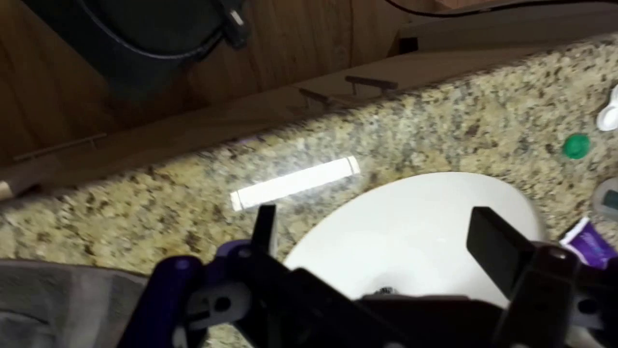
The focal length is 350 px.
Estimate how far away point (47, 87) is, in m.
1.023
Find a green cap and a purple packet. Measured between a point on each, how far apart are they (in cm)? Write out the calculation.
Green cap: at (576, 148), depth ≈ 47.6 cm
Purple packet: at (582, 240), depth ≈ 51.8 cm
Offset across the image ≈ 13.9 cm
Depth offset = 51.8 - 47.6 = 4.2 cm
Total distance = √(offset across the image² + depth offset²) = √(13.9² + 4.2²) = 14.5 cm
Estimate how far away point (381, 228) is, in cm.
47.7
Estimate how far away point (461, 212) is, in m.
0.486
